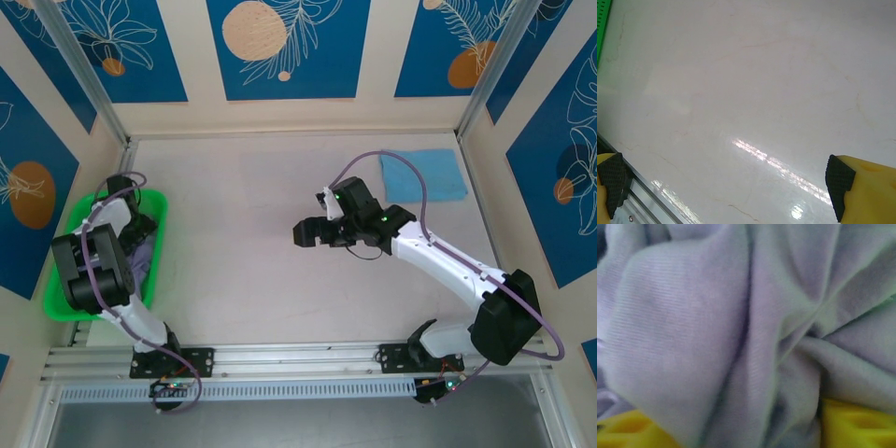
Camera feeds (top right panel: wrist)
### How far to go forward till I'm level with the metal rail at column 643, row 190, in centimetres?
19.3

### Horizontal and vertical move so the jaws point at the metal rail at column 643, row 190, in centimetres? Count left and up as positive.
[+12.9, -25.8]

